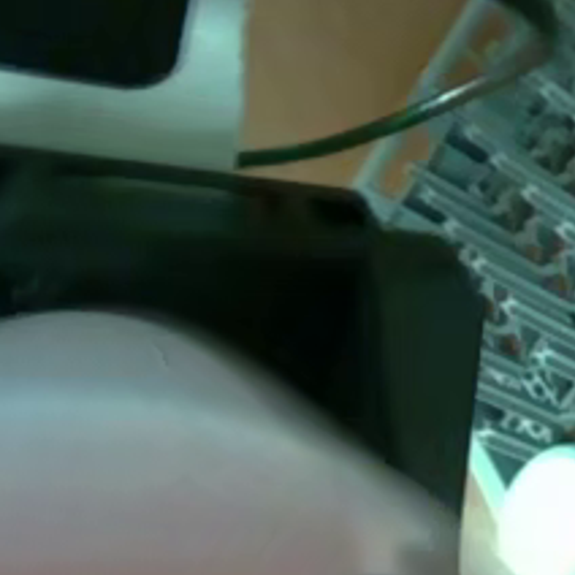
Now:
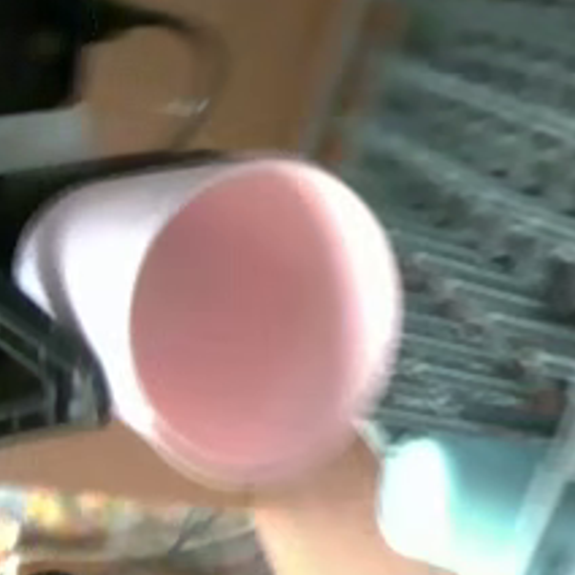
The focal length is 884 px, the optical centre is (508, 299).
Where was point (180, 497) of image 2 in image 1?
hidden
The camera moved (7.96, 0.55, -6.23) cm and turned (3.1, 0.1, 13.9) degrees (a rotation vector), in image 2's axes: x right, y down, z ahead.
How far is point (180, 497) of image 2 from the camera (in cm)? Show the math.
In image 1: hidden, so can't triangulate
Estimated depth ≈ 94.7 cm
